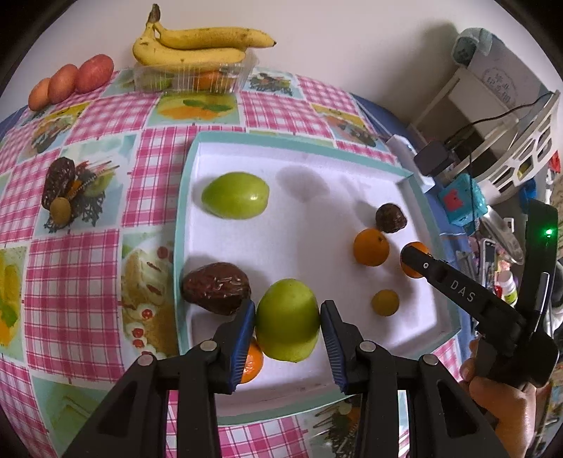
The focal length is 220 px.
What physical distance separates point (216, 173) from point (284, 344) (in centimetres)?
15.9

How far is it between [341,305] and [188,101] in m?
0.305

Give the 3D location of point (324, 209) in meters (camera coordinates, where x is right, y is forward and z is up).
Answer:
(0.039, 0.212, 0.039)

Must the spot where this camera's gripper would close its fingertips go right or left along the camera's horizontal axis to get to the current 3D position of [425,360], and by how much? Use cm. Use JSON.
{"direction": "right", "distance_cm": 5.1}

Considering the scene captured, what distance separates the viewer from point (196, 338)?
13.1 centimetres

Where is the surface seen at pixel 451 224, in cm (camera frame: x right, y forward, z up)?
(32.0, 32.4, 4.5)

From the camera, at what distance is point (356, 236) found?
21.4 cm

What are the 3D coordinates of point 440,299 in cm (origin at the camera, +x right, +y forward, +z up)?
(20.3, 22.3, -6.7)

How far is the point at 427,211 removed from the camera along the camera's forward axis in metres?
0.249

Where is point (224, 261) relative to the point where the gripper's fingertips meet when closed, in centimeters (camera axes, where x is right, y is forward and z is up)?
(-4.6, 2.9, 2.5)

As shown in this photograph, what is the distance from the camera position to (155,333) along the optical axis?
0.410ft

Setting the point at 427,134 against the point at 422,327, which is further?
the point at 427,134

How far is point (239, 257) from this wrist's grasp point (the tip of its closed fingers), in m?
0.056

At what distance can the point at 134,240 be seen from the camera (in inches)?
5.65

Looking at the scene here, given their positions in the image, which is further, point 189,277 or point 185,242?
point 185,242

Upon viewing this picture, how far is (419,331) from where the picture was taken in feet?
0.654

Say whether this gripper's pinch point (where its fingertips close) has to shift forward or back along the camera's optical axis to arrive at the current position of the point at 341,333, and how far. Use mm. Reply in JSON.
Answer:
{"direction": "back", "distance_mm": 50}

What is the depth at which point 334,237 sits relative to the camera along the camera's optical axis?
0.666 feet

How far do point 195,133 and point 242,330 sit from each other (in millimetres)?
209

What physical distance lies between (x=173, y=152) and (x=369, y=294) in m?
0.239

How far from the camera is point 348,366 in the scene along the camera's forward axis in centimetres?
6.5

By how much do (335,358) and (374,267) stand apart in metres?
0.148

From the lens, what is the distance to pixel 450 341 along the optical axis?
21.4 centimetres

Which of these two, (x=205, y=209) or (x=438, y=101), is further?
(x=438, y=101)

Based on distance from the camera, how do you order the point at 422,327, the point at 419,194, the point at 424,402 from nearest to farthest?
the point at 424,402 < the point at 422,327 < the point at 419,194

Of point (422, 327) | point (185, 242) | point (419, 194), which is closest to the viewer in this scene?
point (185, 242)

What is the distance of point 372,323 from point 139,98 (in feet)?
1.322
